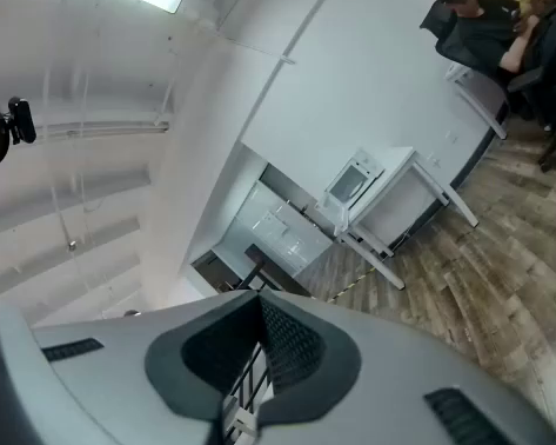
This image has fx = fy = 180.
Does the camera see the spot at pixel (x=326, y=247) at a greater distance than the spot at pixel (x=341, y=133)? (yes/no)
yes
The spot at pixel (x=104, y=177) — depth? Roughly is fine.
2.1 metres
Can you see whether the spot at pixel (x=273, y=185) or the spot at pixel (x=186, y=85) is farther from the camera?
the spot at pixel (x=273, y=185)
